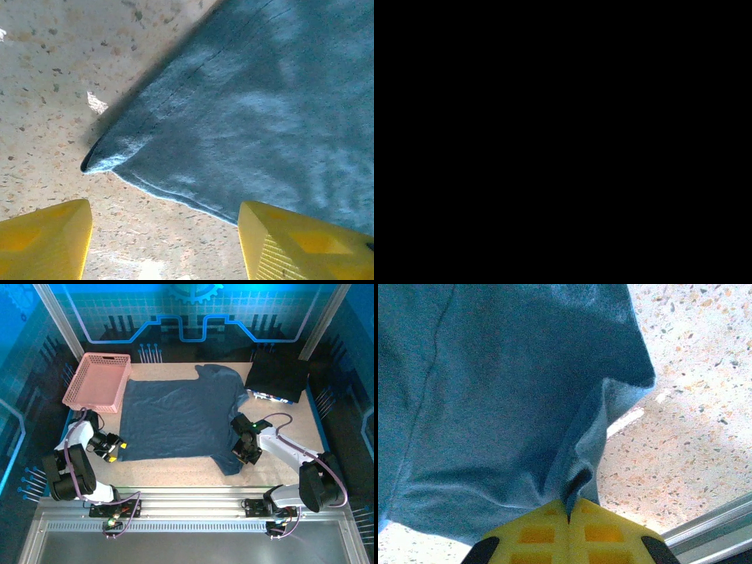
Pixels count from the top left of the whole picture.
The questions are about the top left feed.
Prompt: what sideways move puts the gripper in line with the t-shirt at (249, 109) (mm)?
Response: right: 40 mm

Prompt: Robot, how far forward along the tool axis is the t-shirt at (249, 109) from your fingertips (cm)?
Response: 4.7 cm

